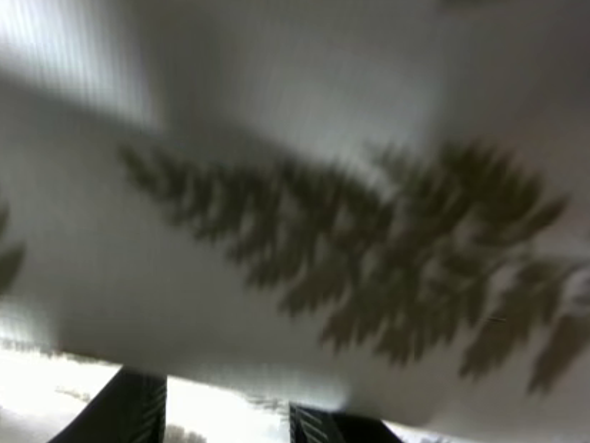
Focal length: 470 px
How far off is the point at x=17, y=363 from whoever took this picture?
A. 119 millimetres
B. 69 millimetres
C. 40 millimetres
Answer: A
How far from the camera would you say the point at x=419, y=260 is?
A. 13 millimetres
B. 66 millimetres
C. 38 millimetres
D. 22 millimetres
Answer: B
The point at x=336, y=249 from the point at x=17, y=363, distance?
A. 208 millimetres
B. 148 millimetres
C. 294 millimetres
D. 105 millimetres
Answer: D
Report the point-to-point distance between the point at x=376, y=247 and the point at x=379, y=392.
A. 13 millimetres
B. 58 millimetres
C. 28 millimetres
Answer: C
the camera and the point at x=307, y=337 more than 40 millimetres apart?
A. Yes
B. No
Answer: A
